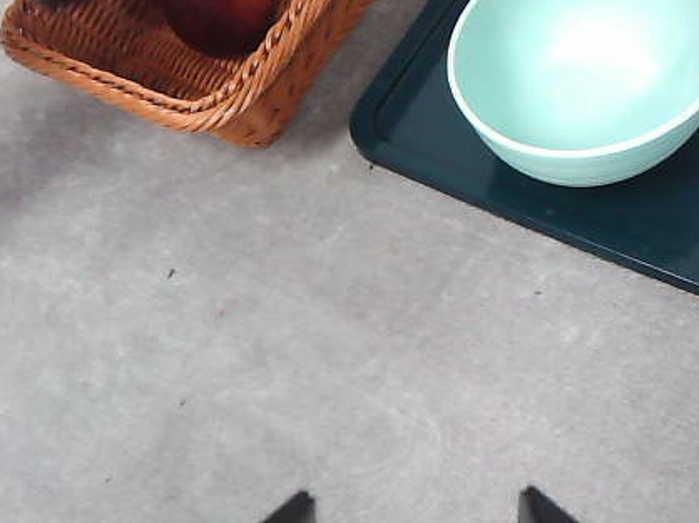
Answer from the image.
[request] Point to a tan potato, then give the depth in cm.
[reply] The camera can't see the tan potato from here.
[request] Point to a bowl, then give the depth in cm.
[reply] (592, 50), 37.4 cm
